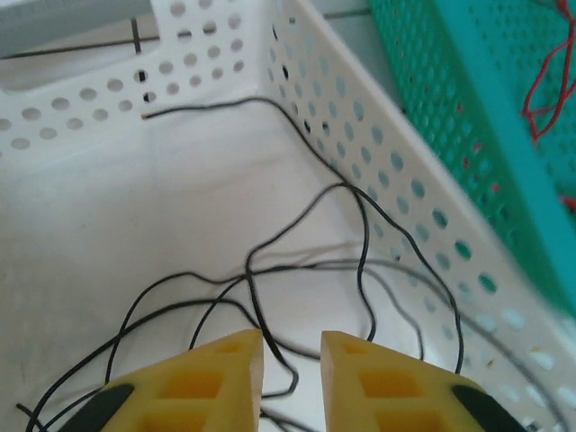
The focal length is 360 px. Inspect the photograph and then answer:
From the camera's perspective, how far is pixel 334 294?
0.634ft

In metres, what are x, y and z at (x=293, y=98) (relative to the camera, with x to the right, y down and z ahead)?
(0.004, -0.070, 0.207)

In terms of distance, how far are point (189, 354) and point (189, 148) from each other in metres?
0.167

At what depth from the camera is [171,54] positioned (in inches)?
7.70

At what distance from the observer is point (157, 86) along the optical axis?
0.208 metres

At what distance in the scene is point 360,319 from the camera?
0.189m

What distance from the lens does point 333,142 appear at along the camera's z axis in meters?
0.187

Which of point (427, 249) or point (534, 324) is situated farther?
point (427, 249)

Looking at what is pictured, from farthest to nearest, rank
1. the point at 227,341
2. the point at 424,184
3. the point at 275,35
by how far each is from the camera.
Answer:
the point at 275,35
the point at 424,184
the point at 227,341

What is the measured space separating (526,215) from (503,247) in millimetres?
16

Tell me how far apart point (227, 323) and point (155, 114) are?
135mm

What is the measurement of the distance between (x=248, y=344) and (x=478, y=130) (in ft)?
0.377

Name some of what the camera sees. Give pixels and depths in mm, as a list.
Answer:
- small white basket (378, 135): 149 mm

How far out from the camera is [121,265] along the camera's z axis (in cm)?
19.2

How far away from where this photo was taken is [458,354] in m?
0.161

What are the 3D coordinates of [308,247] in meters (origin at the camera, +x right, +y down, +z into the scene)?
(0.012, 0.017, 0.202)

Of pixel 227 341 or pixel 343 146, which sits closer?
pixel 227 341

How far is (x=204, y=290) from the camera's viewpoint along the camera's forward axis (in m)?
0.190
